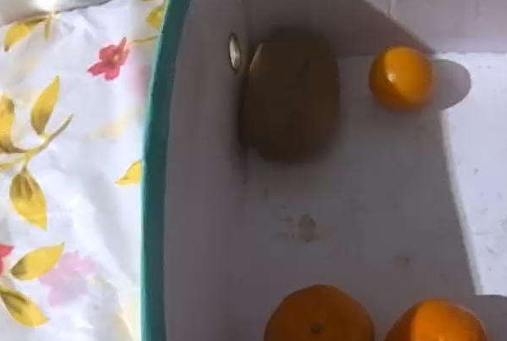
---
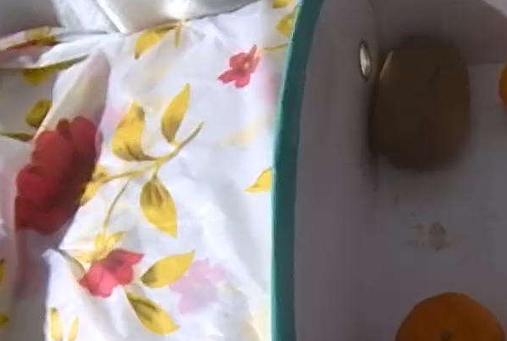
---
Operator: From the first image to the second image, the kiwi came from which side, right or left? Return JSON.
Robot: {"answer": "left"}
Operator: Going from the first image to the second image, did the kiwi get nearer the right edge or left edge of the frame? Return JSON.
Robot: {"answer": "right edge"}
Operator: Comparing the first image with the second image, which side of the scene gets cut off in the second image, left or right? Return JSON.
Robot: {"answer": "right"}
